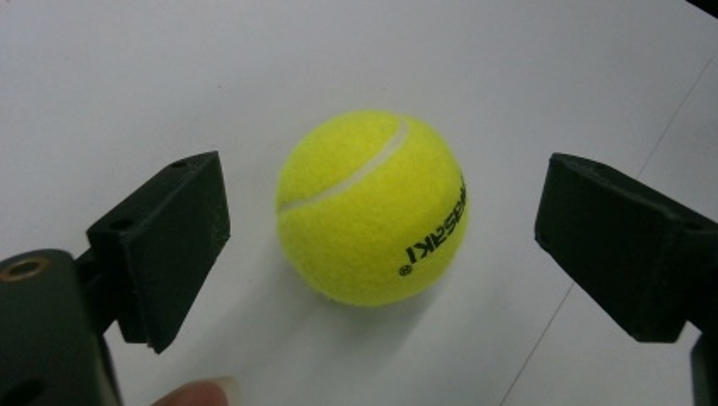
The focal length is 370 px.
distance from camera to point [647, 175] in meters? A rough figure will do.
About 0.21 m
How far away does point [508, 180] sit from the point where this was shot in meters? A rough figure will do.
About 0.19 m
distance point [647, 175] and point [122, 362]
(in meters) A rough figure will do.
About 0.27 m
